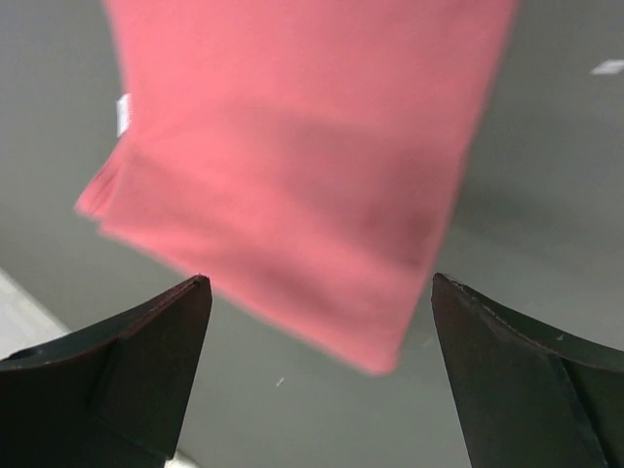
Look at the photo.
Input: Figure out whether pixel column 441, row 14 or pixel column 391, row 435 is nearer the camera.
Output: Pixel column 441, row 14
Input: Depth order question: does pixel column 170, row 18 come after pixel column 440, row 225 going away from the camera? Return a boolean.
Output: True
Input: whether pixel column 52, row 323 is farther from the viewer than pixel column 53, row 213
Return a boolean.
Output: True
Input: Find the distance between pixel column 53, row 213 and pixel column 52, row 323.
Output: About 5.9 inches
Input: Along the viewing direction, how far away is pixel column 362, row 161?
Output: About 7.1 inches
